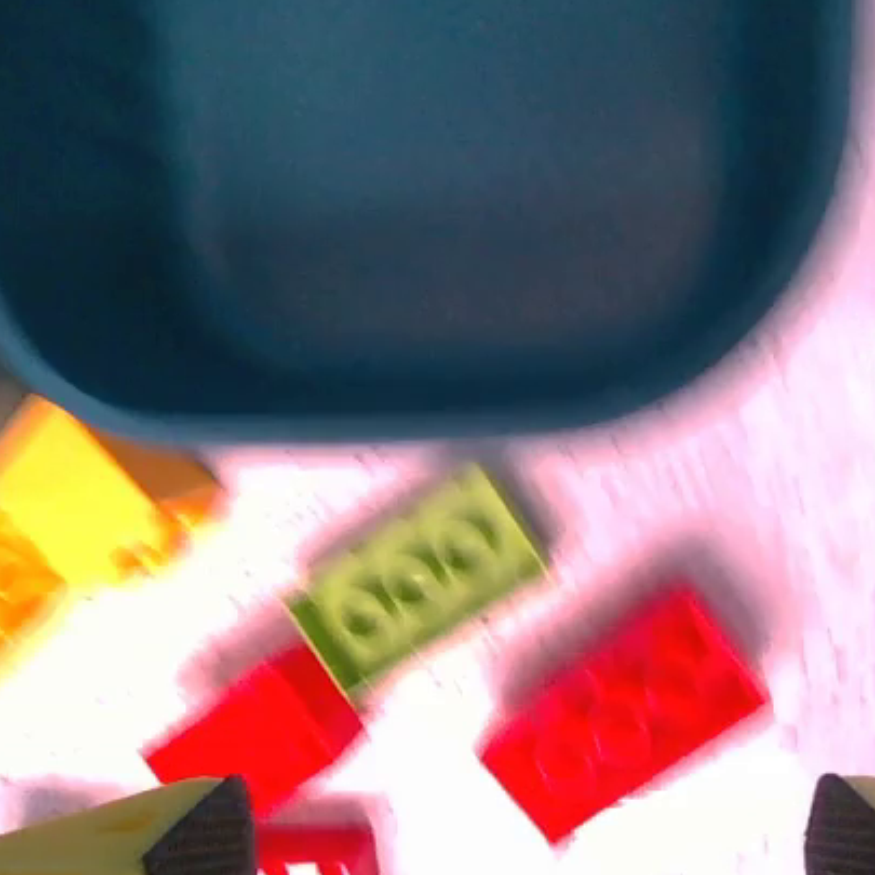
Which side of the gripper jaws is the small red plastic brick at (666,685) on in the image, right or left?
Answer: right
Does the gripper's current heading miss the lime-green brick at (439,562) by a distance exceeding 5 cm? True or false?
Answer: false
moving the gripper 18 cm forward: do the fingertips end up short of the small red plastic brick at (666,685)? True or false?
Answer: false
